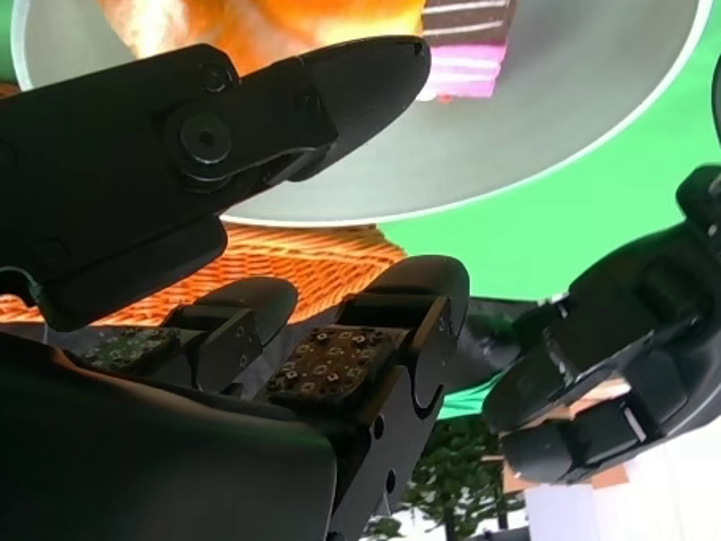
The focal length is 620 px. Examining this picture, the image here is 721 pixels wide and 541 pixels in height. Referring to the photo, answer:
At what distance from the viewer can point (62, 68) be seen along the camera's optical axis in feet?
0.582

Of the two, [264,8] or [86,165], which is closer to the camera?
[86,165]

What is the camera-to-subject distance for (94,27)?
0.621 ft

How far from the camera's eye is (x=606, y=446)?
0.260 meters

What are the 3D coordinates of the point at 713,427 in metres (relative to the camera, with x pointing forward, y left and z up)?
(2.065, -1.184, -0.528)

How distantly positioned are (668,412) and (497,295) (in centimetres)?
56.5

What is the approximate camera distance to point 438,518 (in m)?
4.274

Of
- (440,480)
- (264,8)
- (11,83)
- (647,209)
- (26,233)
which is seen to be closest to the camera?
(26,233)

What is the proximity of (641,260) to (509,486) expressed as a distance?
2.305m

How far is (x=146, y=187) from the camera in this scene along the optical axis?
7.6 cm

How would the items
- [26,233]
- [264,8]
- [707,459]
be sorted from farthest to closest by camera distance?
[707,459] > [264,8] > [26,233]

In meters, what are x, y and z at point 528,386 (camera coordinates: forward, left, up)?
(0.258, -0.070, -0.049)

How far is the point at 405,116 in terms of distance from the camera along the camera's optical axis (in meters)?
0.283

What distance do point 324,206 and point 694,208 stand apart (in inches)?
5.91

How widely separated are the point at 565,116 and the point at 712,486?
7.384 ft

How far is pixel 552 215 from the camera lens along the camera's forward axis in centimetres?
56.5

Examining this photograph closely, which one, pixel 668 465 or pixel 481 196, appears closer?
pixel 481 196

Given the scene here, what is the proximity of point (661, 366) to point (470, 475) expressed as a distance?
4433mm

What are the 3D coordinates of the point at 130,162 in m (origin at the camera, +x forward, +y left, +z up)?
(0.075, 0.028, 0.013)

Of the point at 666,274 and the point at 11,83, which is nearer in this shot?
the point at 666,274

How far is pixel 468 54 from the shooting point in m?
0.227

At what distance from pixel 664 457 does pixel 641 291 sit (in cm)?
226.1

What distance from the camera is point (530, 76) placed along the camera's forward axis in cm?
24.9
